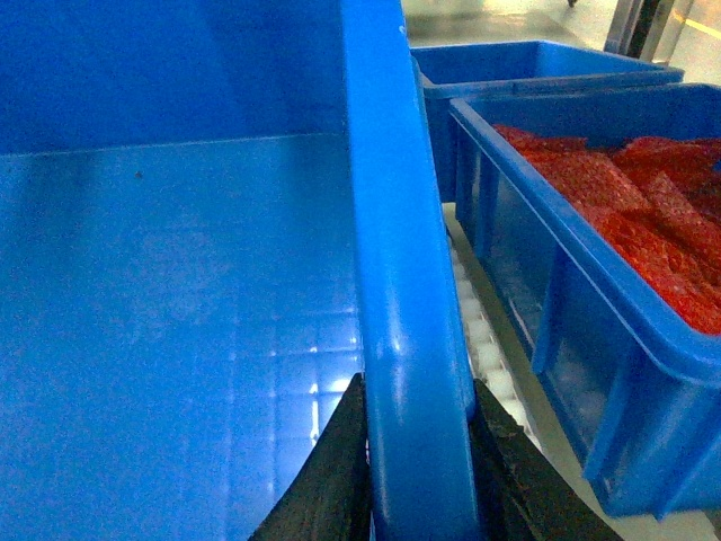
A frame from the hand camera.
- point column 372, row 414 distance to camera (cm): 7.6
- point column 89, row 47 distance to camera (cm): 23.2
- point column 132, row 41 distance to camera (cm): 22.9
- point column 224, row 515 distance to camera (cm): 20.8
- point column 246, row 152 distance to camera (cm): 29.5
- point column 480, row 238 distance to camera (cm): 55.8
